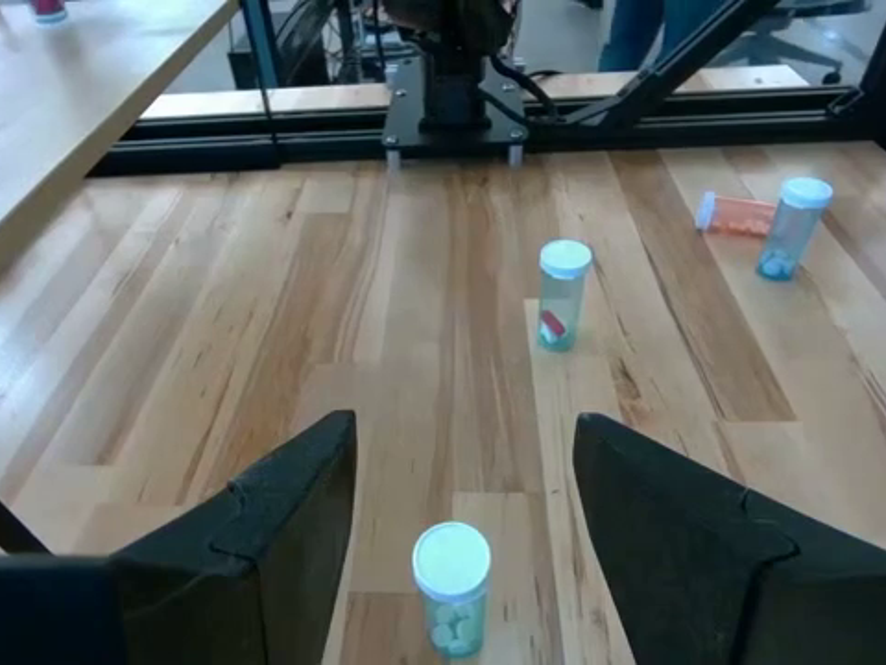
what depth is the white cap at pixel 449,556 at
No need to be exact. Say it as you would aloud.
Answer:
twenty centimetres
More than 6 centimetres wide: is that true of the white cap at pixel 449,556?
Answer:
nope
